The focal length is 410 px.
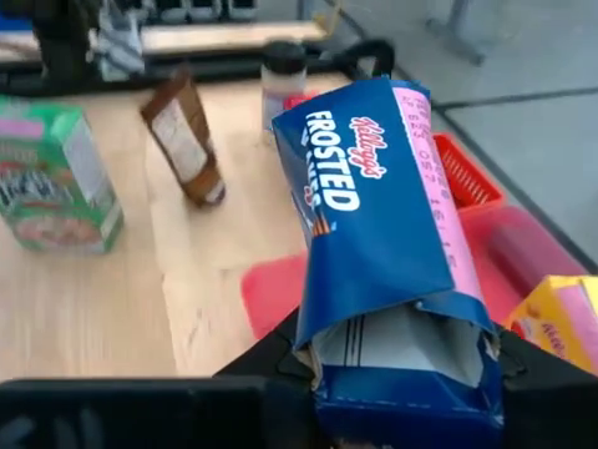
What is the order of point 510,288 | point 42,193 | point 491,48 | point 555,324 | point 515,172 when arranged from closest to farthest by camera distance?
point 555,324
point 42,193
point 510,288
point 515,172
point 491,48

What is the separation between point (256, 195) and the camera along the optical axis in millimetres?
426

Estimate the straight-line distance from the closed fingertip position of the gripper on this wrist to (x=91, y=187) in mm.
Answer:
281

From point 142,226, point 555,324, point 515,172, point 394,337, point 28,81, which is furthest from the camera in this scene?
point 515,172

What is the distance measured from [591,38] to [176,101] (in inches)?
158.16

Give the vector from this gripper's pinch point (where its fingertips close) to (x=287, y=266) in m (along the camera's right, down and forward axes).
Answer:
(-0.028, 0.010, 0.179)

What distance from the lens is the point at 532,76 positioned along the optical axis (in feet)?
8.46

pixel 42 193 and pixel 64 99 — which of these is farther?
pixel 64 99

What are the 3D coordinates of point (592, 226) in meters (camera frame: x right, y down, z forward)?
(1.283, 0.008, 1.645)

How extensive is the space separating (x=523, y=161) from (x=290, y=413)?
2223 millimetres

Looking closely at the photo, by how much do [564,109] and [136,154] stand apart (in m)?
2.67

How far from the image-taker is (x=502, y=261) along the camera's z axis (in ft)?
1.20

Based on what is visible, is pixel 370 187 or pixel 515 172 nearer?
pixel 370 187

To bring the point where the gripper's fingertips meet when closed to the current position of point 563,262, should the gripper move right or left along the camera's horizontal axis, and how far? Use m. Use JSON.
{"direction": "right", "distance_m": 0.194}

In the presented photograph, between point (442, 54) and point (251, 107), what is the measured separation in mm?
2606

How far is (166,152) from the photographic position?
1.115 ft

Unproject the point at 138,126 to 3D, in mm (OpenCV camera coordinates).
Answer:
(-187, -115, 492)

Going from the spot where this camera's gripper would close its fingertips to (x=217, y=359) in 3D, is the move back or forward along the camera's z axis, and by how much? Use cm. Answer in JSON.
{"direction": "forward", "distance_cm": 19.6}

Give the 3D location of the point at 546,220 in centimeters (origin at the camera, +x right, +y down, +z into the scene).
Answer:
(107.1, -1.9, 165.0)

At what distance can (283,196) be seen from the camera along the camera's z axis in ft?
1.40

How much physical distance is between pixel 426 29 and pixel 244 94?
2.93 metres

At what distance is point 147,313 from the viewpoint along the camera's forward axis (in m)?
0.33

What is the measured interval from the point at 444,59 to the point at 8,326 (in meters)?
2.88

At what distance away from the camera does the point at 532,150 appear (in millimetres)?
2001

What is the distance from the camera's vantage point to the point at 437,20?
2986 mm

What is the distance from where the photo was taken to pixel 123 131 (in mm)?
484

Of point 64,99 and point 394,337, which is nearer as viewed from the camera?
point 394,337
